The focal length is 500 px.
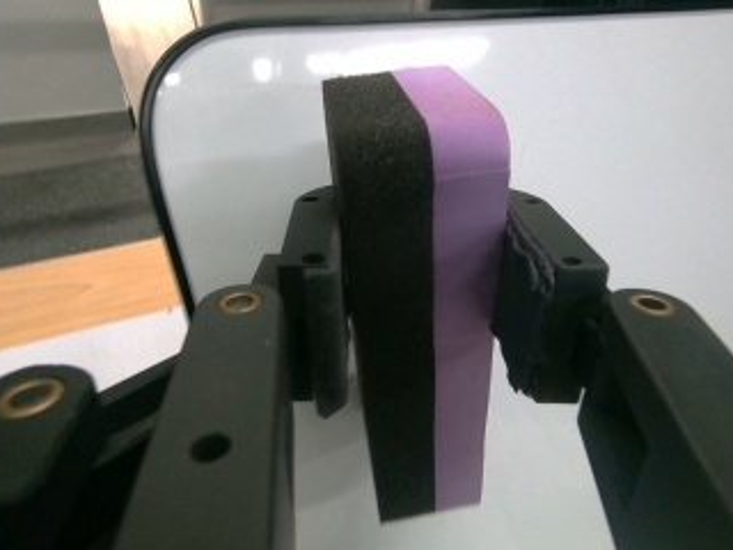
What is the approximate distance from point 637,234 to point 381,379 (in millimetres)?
163

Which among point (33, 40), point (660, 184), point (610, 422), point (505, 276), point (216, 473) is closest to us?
point (216, 473)

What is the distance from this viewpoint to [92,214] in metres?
1.360

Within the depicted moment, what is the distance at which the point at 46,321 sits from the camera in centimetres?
38.2

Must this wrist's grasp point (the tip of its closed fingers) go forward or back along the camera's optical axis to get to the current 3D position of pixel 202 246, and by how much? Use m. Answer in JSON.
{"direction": "forward", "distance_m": 0.035}

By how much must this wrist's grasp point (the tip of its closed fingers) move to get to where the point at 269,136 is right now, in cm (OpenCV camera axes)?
(-3.7, -3.6, 3.8)

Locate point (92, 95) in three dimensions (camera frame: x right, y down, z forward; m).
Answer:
(-0.799, -0.526, 1.478)

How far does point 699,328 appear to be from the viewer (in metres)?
0.071

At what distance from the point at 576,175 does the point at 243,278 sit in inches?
5.32

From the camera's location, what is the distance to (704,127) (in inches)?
8.78

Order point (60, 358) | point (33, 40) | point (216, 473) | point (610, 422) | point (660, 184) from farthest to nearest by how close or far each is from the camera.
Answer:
point (33, 40), point (60, 358), point (660, 184), point (610, 422), point (216, 473)

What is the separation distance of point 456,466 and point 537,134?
0.125m

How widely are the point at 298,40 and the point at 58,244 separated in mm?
1371

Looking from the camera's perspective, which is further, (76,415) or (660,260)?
(660,260)

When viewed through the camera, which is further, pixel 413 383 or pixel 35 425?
pixel 413 383

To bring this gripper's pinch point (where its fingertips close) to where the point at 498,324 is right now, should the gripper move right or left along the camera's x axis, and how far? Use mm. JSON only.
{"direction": "right", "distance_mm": 18}

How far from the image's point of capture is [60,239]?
50.89 inches

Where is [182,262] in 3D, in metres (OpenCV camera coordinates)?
(-0.052, -0.003, 0.142)

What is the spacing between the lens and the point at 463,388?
11.3 centimetres

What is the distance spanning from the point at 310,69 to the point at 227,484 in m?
0.128

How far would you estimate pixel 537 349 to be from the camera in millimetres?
86

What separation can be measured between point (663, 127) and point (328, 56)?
0.507 ft

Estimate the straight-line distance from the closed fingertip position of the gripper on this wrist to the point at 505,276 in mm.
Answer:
22

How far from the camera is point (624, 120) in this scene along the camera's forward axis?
0.662 ft

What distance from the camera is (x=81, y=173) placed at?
1449 millimetres

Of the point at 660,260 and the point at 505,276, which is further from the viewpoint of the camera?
the point at 660,260

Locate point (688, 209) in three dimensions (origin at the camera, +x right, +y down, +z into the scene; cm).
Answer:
(15.1, -3.1, 22.6)
